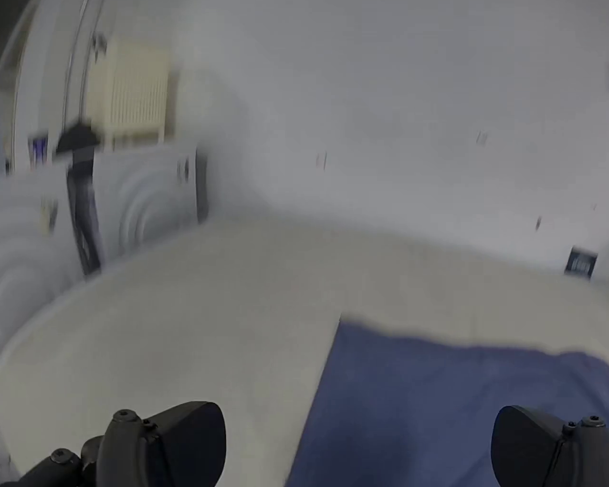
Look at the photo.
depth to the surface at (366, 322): 512 mm.
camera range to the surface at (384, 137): 1017 mm.
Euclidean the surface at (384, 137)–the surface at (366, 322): 800 mm.
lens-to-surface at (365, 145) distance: 1055 mm.
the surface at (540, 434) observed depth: 44 mm.
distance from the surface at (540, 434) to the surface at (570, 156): 1292 mm.
